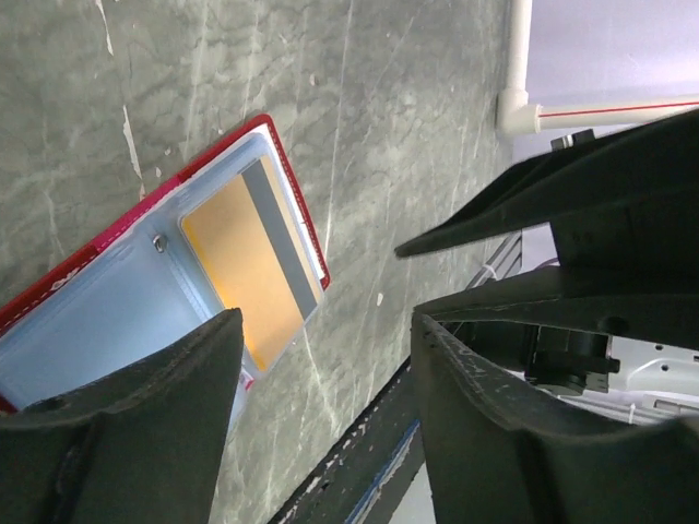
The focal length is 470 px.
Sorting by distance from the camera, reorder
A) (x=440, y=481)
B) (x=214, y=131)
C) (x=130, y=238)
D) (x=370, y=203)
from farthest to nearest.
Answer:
(x=370, y=203) > (x=214, y=131) > (x=130, y=238) > (x=440, y=481)

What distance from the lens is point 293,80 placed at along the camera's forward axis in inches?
9.35

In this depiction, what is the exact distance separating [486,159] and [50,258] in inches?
19.41

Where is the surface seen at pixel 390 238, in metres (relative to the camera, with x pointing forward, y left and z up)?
(0.352, -0.030, 0.017)

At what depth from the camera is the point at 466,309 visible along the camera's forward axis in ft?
0.643

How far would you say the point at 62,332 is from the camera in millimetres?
140

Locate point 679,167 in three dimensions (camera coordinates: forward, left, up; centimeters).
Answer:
(13.8, -9.7, 2.8)

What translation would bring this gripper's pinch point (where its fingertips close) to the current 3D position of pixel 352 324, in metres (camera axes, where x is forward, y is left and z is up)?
(0.165, -0.009, -0.023)

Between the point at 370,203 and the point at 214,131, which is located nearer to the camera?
the point at 214,131

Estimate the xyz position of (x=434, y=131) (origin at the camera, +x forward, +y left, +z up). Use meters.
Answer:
(0.405, -0.073, 0.112)

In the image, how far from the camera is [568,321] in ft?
0.576

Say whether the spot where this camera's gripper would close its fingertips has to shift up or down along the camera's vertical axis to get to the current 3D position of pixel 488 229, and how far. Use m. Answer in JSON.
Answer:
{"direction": "up", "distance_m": 0.031}

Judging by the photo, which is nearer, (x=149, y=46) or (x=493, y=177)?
(x=149, y=46)

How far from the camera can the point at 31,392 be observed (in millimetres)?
133

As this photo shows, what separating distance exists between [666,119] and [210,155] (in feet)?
0.523

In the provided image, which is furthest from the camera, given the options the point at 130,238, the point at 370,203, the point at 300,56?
the point at 370,203

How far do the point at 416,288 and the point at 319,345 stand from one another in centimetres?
14.6

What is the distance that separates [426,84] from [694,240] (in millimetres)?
268

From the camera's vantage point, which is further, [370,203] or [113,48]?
[370,203]

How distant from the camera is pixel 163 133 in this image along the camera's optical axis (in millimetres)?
175

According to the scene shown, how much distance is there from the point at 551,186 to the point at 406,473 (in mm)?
327

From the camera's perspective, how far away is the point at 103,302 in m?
0.150

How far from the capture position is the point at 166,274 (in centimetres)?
17.0

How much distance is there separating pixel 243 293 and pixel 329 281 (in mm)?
79

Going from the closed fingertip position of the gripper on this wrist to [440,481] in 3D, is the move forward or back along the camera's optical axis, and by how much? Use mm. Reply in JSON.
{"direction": "back", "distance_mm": 50}

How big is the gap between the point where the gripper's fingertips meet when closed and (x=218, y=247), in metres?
0.063

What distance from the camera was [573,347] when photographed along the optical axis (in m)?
0.446
